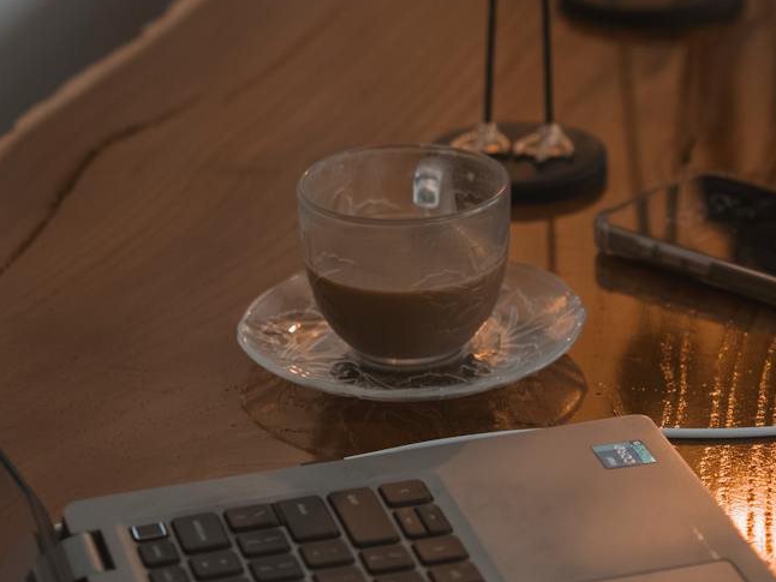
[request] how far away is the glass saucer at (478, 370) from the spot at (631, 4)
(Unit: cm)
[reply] Roughly 40.7 cm
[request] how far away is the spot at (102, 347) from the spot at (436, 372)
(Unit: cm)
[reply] Roughly 12.6 cm
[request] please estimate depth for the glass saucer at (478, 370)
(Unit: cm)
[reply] Roughly 122.1 cm
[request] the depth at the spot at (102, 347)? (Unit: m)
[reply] Roughly 1.255 m
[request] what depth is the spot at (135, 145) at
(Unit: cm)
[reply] Roughly 144.7 cm
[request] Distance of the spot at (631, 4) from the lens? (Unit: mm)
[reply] Roughly 1598 mm
